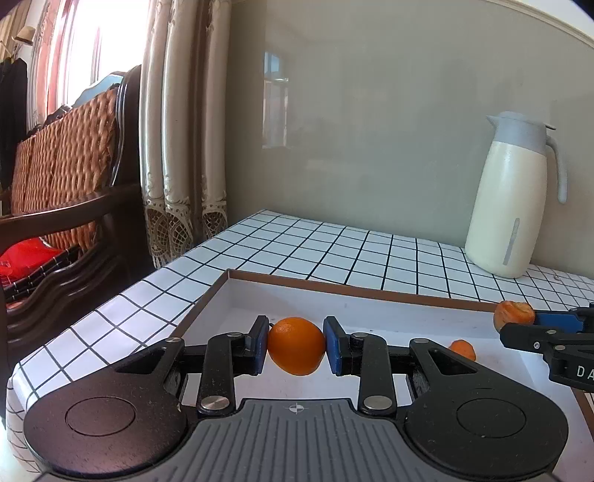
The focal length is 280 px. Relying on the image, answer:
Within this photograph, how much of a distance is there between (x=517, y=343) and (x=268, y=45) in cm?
66.5

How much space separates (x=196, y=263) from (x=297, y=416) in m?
0.353

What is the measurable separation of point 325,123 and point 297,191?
0.158 metres

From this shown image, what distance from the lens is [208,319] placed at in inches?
9.10

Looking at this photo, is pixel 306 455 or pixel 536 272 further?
pixel 536 272

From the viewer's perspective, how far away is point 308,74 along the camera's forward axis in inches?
18.99

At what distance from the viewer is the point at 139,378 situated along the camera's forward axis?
6.5 cm

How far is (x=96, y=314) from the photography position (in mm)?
249

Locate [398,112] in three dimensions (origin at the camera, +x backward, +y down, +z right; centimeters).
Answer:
(-45.1, -27.3, 19.2)

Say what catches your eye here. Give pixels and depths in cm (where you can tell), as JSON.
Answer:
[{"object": "carrot stub", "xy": [513, 314], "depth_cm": 16.1}, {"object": "wicker chair", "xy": [63, 178]}, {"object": "white tray", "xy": [371, 293], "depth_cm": 25.2}]

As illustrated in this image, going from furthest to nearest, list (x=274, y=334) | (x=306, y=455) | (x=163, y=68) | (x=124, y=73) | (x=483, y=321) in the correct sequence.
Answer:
(x=124, y=73) → (x=163, y=68) → (x=483, y=321) → (x=274, y=334) → (x=306, y=455)

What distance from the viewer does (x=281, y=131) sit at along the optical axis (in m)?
0.551

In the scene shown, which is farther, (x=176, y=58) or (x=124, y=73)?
(x=124, y=73)

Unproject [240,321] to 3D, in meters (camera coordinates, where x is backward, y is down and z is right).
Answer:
(-0.265, 0.063, -0.056)

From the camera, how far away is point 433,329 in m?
0.250

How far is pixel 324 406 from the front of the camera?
6.1 cm

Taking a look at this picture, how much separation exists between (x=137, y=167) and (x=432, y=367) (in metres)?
0.715

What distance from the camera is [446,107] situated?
41.1cm
